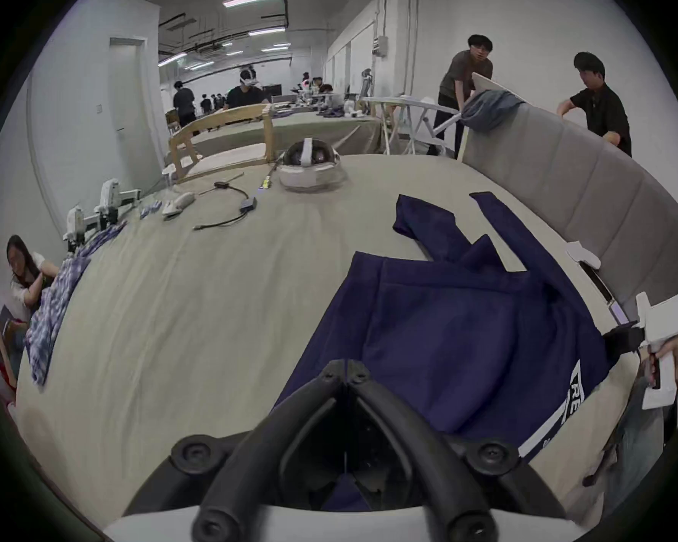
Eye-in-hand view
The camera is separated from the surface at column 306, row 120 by 166.0 centimetres.
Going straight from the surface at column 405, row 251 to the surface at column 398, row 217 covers 10.8 centimetres.
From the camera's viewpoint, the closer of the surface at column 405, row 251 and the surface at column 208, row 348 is the surface at column 208, row 348.
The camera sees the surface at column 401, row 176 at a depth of 66.3 centimetres.
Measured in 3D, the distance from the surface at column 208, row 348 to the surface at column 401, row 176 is 70.6 centimetres.
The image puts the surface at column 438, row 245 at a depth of 37.8 centimetres.
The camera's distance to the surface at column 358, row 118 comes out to 165.7 centimetres.
